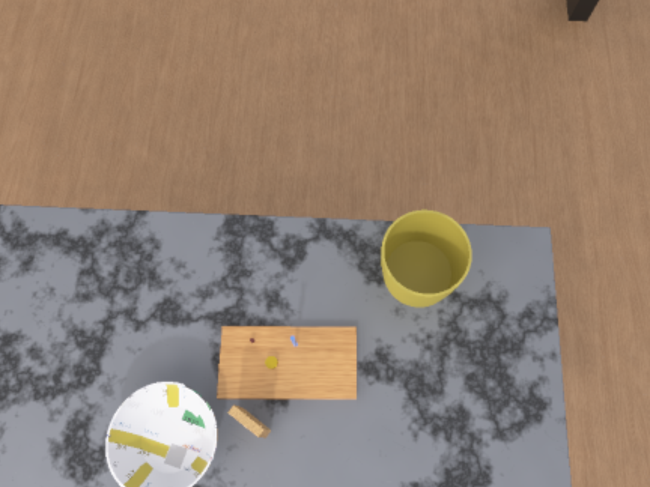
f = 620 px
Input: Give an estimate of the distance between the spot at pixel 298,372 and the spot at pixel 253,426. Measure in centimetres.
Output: 12
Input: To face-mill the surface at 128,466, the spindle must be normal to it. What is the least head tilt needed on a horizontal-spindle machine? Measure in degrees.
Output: 29
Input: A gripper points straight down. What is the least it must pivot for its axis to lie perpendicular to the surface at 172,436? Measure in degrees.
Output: 0
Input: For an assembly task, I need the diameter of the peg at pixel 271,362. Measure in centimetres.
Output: 2
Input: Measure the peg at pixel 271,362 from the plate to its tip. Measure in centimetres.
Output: 1
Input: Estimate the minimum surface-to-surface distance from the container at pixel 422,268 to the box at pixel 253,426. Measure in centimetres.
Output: 27
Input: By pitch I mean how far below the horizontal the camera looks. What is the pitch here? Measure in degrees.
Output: 72
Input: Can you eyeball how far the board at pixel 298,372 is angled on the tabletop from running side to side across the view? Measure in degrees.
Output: 1
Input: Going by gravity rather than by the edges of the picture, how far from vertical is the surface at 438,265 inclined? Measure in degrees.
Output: 89
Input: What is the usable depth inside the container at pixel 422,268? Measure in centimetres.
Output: 11
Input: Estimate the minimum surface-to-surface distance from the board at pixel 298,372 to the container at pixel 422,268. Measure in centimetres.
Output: 8
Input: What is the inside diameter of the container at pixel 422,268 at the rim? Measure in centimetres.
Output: 13
